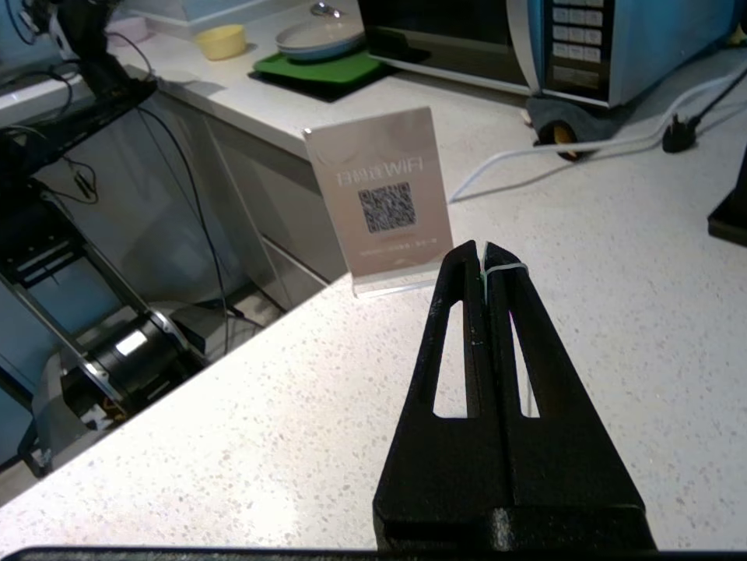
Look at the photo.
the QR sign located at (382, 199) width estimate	4.2 cm
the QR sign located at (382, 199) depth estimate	40.9 cm
